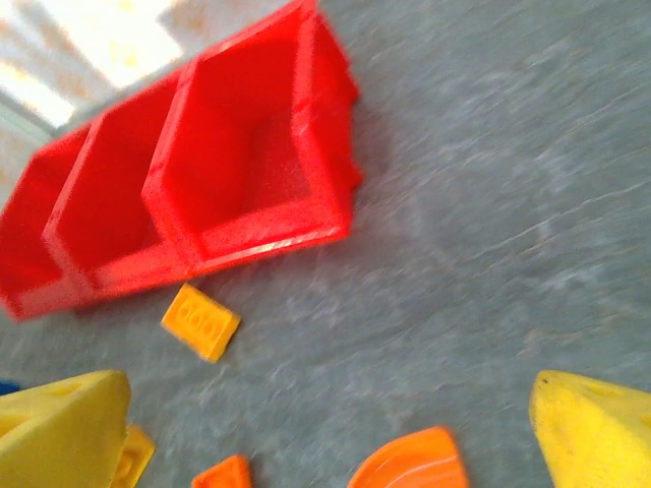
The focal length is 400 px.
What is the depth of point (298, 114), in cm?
21.9
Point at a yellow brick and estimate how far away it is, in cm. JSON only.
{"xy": [200, 321], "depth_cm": 27.8}
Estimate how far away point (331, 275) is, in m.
0.257
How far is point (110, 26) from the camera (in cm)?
55.8
